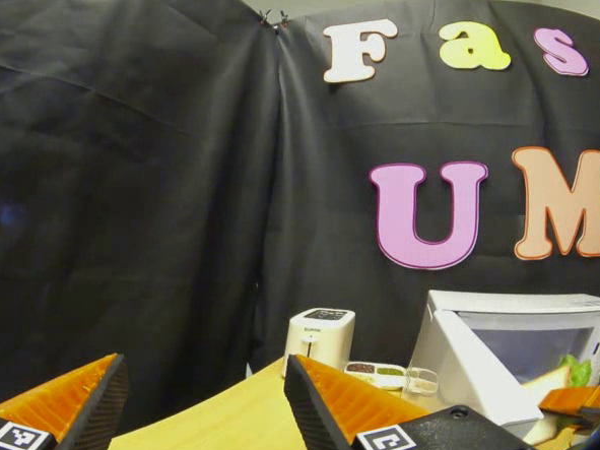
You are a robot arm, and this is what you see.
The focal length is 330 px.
- Tell me the distance between the camera and pixel (194, 347). (in mm) Digits only.
= 697
- How far is pixel (90, 273) from where the picture was taken in mm? Digits only.
= 457
- Depth reading at pixel (234, 320) in mm? Digits only.
= 837
